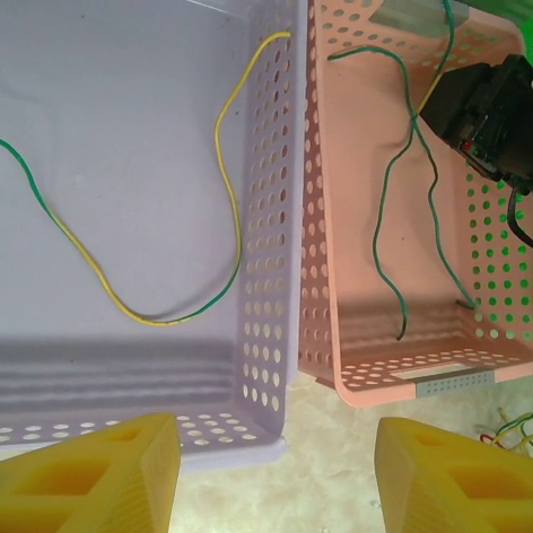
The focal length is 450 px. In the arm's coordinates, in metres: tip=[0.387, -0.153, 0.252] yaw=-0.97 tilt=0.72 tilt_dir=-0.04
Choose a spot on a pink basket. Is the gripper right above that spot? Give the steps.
Pink basket: pixel (456, 347)
Spot straight below the gripper: (117, 355)
Error right in the picture ≈ 0.301 m
Error up in the picture ≈ -0.001 m
Picture right, in the arm's axes = (cos(yaw), sin(yaw)) = (cos(-0.97), sin(-0.97)) = (0.565, -0.825)
Picture up, in the arm's axes = (-sin(yaw), cos(yaw)) = (0.825, 0.565)
Move = error right * picture right + error up * picture up = 0.301 * (0.565, -0.825) + (-0.001) * (0.825, 0.565) = (0.169, -0.249) m
Goal = tip + move = (0.387, -0.153) + (0.169, -0.249) = (0.556, -0.402) m
Length of the move = sqrt(0.169^2 + (-0.249)^2) = 0.301 m
Lined up (within 0.02 m)? 0.301 >= 0.02, so no
